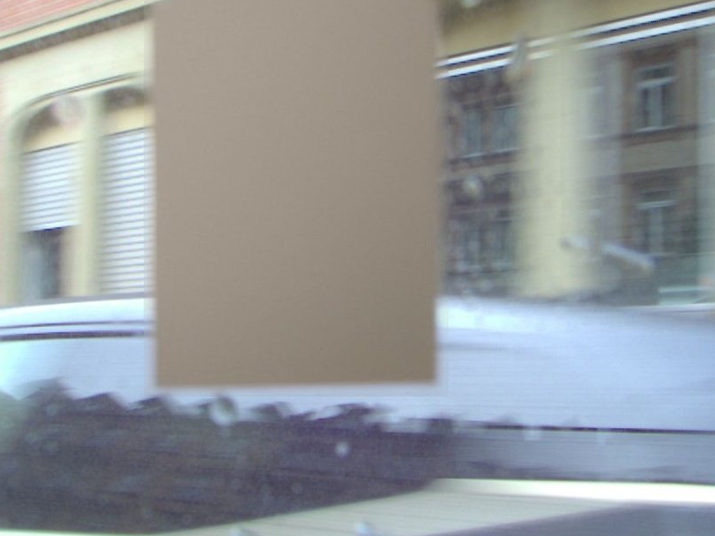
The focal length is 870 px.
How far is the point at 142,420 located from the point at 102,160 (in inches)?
240

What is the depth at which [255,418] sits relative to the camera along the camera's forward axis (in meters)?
1.65

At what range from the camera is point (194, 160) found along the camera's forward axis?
22.4 feet

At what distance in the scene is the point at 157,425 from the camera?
175cm

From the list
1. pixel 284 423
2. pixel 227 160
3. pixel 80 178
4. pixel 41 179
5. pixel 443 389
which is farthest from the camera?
pixel 41 179

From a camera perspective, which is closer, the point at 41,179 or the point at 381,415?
the point at 381,415

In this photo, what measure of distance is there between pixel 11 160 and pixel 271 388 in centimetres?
710

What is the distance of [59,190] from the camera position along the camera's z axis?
7.84 meters

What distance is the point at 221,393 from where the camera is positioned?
1.73 m

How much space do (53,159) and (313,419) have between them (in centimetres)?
698

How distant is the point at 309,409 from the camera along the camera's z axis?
1.57 metres

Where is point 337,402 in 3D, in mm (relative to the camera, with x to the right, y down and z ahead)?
(-39, 238, 1576)

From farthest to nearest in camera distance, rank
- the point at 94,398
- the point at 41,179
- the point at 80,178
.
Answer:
the point at 41,179, the point at 80,178, the point at 94,398

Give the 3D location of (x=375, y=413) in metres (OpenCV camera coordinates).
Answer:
(0.03, 0.26, 1.57)

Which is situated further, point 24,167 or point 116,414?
point 24,167

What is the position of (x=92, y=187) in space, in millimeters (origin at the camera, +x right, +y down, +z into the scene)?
(-2274, -650, 7387)

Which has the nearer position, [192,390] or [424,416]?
[424,416]

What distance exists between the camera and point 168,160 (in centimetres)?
721

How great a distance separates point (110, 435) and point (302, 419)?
1.50 ft

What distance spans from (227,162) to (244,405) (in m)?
5.18

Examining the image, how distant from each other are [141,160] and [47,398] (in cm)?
571

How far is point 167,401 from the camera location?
5.75ft

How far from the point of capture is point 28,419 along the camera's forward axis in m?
1.89
